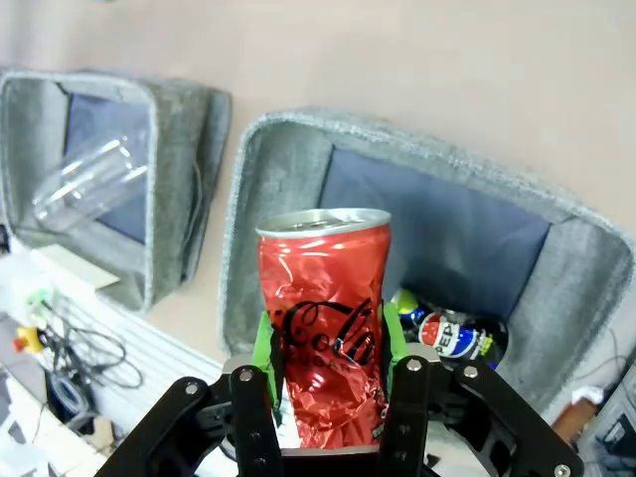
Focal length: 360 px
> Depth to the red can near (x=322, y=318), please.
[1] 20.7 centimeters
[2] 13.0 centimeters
2
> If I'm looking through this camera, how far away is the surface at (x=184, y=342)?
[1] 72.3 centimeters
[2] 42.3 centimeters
2
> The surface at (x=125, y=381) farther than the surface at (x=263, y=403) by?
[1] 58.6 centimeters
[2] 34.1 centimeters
1
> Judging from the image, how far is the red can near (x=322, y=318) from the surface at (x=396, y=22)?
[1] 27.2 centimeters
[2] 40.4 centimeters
1
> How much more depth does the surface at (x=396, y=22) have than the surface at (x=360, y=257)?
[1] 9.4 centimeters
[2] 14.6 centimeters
2
